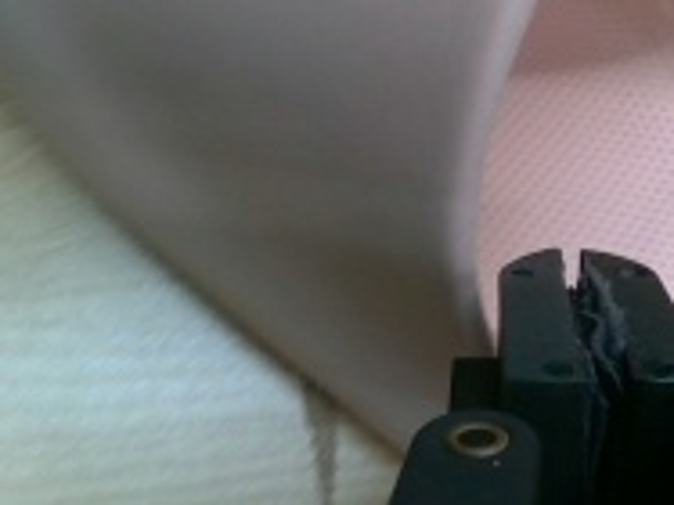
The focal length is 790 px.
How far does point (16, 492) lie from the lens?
0.425 feet

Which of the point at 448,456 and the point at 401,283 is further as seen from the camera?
the point at 401,283

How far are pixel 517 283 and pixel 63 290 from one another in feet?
0.260

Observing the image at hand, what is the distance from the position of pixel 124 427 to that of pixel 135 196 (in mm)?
37

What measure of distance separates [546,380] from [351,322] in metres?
0.038

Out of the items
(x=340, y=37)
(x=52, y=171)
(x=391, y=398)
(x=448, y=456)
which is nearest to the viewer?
(x=448, y=456)

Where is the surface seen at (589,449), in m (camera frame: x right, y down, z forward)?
(0.026, 0.021, 0.078)

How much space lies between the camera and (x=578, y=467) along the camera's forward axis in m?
0.075

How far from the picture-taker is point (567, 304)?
9.2 cm

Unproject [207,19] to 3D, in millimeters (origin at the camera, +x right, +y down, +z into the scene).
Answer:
(-16, -29, 107)

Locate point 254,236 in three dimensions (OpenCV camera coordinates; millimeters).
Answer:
(-11, -2, 112)

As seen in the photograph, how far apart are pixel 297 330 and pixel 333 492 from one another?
1.11 inches

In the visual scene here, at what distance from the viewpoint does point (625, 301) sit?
92mm

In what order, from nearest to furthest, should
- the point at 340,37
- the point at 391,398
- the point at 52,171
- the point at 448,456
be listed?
the point at 448,456, the point at 340,37, the point at 391,398, the point at 52,171

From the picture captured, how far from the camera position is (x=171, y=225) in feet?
0.444

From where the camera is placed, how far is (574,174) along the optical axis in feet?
0.492

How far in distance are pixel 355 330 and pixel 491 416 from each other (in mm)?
37

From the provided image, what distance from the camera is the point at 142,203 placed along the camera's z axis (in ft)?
0.447

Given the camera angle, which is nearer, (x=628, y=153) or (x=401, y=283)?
(x=401, y=283)

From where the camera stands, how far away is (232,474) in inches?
5.21

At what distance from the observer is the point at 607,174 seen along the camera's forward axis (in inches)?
5.88

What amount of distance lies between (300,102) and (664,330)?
0.159 ft
